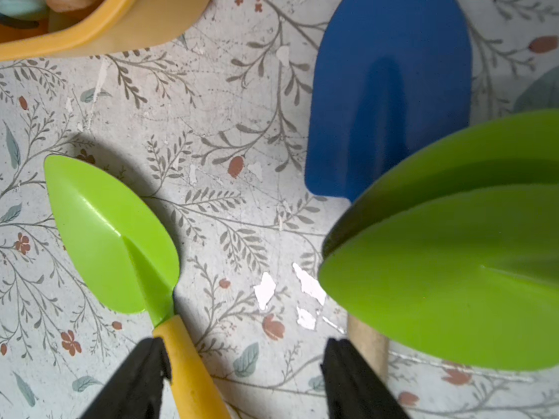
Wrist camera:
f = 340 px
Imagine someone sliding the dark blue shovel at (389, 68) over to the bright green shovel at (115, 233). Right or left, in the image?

Left

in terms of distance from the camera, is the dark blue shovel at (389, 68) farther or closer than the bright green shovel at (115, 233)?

Closer

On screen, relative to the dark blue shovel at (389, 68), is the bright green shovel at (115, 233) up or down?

Down

